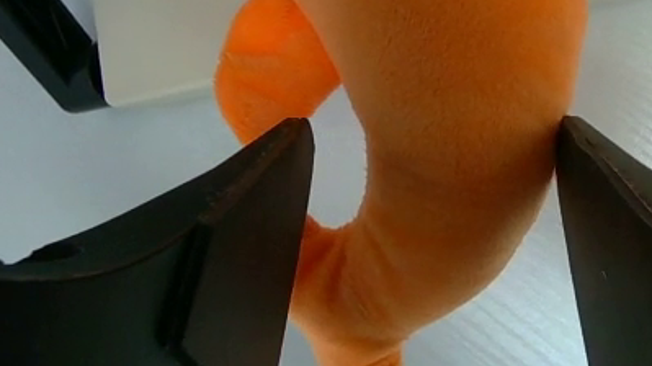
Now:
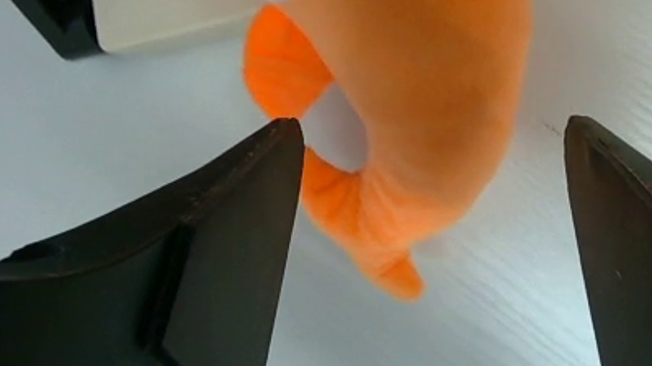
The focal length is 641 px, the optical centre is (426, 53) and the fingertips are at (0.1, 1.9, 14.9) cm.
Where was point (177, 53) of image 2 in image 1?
[184, 104]
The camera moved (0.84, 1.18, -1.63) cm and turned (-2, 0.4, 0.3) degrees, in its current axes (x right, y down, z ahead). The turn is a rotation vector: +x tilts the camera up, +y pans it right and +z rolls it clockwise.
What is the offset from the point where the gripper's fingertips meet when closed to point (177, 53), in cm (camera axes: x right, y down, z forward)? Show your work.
In image 1: (184, 104)
Lens distortion: small
With the camera's turn undone = (184, 104) rotated by (2, -0.4, -0.3) degrees = (180, 83)
Shift in y = 83 − 53 = 30 px
Pixels from centre = 83 − 53 = 30 px
Depth = (focal length × move down − pixels from centre × move ahead) / shift = (641 × 1.18 − 30 × (-1.63)) / 30 = (756.38 − (-48.9)) / 30 = 805.28 / 30 = 26.8 cm
Right of the camera = (x − centre x) × depth / focal length = (177 − 426) × 26.8 / 641 = -10.4 cm
Down from the camera = (y − centre y) × depth / focal length = (53 − 53) × 26.8 / 641 = 0.0 cm
Offset = (right, down, depth) − fingertips = (-10.4, 0.0, 26.8) − (0.1, 1.9, 14.9) = (-10.5, -1.9, 11.9) cm
Between the fingers? no
